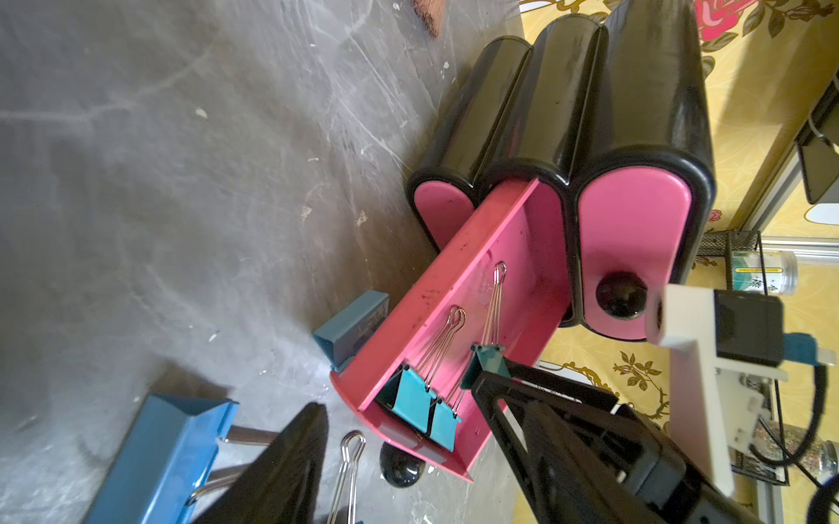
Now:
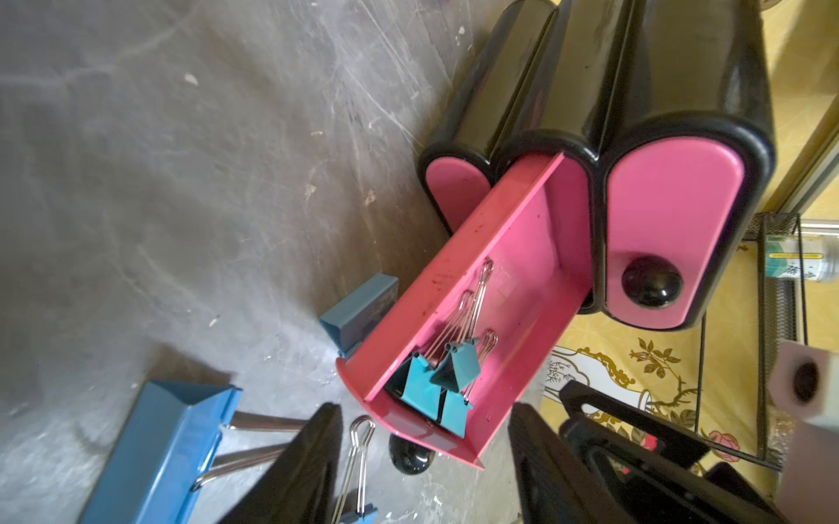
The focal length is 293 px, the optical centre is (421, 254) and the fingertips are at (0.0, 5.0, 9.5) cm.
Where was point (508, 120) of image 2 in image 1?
[489, 148]
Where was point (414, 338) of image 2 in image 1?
[405, 350]
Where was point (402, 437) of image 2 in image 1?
[393, 446]
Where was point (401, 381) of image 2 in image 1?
[392, 394]
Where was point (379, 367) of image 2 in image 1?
[372, 378]
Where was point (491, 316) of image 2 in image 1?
[477, 330]
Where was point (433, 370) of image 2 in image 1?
[422, 383]
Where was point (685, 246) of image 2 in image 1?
[650, 262]
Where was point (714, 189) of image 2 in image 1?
[667, 212]
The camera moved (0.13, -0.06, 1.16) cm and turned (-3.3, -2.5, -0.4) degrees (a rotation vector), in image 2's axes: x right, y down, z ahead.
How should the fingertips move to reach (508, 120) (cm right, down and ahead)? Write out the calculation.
Match in image 1: (489, 148)
Lens distortion: small
Corrected for the turn = (489, 148) rotated by (3.3, 2.5, 0.4) degrees = (505, 128)
Parallax in y = 128 - 120 = 8 px, too small to triangulate
Depth ≈ 19.5 cm
Right of the camera ≈ 5.8 cm
Down from the camera ≈ -8.3 cm
Offset = (right, down, depth) - fingertips = (5.8, -8.3, 19.5) - (0.0, 5.0, 9.5) = (5.8, -13.3, 10.0) cm
If I closed now, would that point be between the fingertips? no
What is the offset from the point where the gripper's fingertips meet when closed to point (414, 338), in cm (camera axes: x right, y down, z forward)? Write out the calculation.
Match in image 1: (405, 350)
Lens distortion: small
Corrected for the turn = (405, 350) rotated by (3.3, 2.5, 0.4) degrees = (417, 331)
Parallax in y = 331 - 338 = -7 px, too small to triangulate
Depth ≈ 13.3 cm
Right of the camera ≈ -0.3 cm
Down from the camera ≈ 3.6 cm
Offset = (right, down, depth) - fingertips = (-0.3, 3.6, 13.3) - (0.0, 5.0, 9.5) = (-0.3, -1.4, 3.8) cm
If I closed now, would that point be between the fingertips? no
